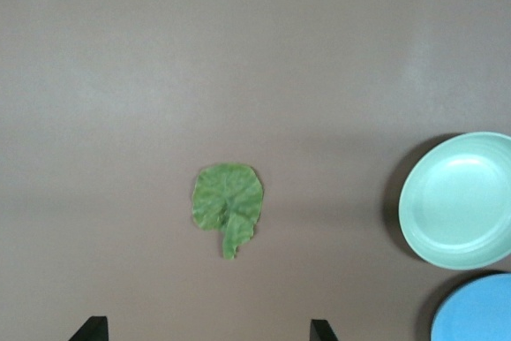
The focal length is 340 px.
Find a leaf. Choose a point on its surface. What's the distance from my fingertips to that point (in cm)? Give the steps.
Where the fingertips would meet: pixel (209, 336), depth: about 16.4 cm
Leaf: pixel (227, 193), depth: about 51.1 cm
Forward = object depth - fingertip depth = 51.1 - 16.4 = 34.7 cm
Right of the fingertips: about 0.4 cm
Down from the fingertips: about -8.2 cm
Straight-line distance = sqrt(forward^2 + right^2 + down^2) = sqrt(34.7^2 + 0.4^2 + (-8.2)^2) = 35.7 cm
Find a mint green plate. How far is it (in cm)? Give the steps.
Position in the image: (454, 202)
Edge pixels: (454, 137), (454, 269)
Size in pixels = 269 - 137 = 132 px
Physical size: about 19.2 cm
Depth = focal length * physical size / size in pixels = 340 * 19.2 / 132 = 49.5 cm
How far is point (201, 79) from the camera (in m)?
0.47
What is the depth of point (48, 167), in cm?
51.6
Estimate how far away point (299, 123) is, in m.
0.48
